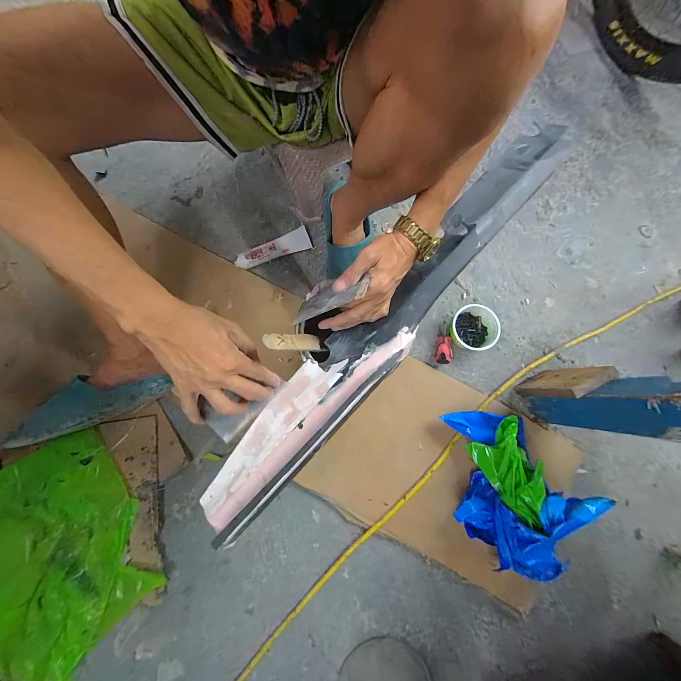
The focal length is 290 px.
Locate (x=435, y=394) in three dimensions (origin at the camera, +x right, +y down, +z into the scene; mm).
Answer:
(194, 111, 594)

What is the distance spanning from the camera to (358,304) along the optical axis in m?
0.37

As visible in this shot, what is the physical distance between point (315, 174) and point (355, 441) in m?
0.52

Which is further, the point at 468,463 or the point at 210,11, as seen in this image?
the point at 468,463

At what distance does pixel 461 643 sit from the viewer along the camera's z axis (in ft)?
1.70

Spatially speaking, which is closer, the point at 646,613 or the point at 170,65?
the point at 170,65

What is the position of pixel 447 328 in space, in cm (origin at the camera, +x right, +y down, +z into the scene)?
(22.9, -2.5, 61.9)

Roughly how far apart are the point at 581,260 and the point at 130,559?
1.11m

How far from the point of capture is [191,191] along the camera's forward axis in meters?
0.69

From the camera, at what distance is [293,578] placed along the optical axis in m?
0.53

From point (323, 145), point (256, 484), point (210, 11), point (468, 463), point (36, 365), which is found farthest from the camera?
point (36, 365)

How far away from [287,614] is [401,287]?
0.60 meters

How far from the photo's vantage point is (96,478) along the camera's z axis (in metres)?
0.55

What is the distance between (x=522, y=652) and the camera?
1.683 ft

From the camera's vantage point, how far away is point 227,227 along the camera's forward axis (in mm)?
671

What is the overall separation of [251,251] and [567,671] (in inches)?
38.01

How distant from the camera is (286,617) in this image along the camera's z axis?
0.52m

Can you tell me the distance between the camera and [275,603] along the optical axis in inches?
20.68

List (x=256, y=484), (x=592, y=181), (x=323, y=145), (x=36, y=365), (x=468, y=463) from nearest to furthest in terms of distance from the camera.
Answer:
(x=256, y=484), (x=323, y=145), (x=468, y=463), (x=36, y=365), (x=592, y=181)

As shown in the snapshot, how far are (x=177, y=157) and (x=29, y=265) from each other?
1.352ft

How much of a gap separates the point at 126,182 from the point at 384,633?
3.537ft

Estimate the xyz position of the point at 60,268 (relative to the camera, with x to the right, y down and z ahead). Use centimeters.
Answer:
(-24.9, -6.4, 25.8)

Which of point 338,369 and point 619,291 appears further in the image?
point 619,291
